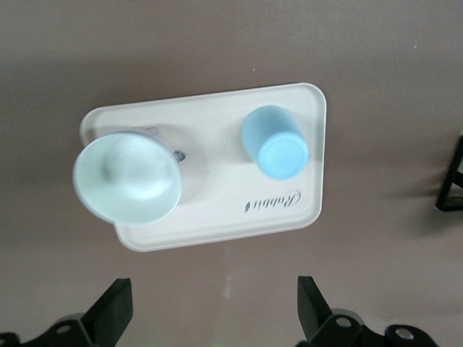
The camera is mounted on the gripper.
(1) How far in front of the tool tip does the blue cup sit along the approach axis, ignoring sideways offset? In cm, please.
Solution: 13.5
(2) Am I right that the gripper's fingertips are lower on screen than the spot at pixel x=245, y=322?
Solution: no
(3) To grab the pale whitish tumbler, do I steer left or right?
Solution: left
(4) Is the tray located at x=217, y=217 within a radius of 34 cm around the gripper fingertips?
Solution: yes
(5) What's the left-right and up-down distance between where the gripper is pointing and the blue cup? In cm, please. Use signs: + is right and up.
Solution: [+5.4, +8.7]
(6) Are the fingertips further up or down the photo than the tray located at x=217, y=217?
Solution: down
